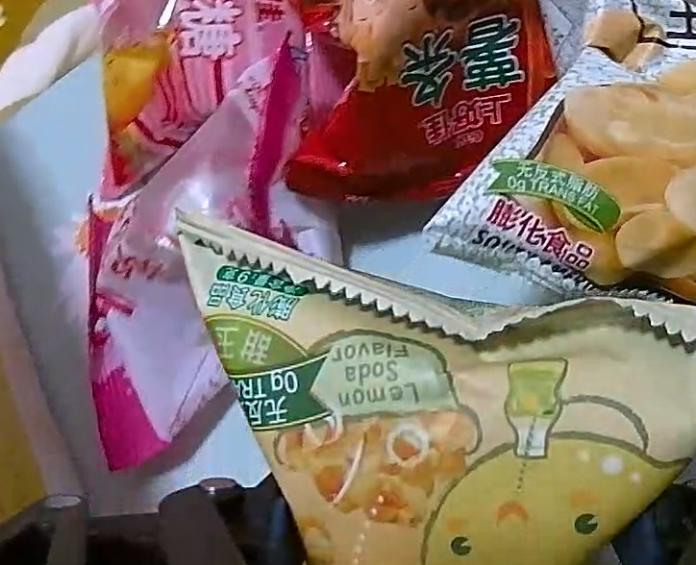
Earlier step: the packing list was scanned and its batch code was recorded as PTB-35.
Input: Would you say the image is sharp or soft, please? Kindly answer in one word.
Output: Soft
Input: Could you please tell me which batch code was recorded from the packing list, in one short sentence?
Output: The recorded batch code was PTB-35.
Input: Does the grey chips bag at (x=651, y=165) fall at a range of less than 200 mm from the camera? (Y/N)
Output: Y
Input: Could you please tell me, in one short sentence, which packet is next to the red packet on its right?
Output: The silvery-white packet with pictures of chips is to the right of the red packet.
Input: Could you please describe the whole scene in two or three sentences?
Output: Several colourful snack packets lie on a pale surface, including pink, red, silvery-white and pale yellow-green ones. The packet nearest the camera has upside-down text reading Lemon Soda Flavor and a cartoon face. Dark parts, probably of the gripper, are visible along the bottom edge.
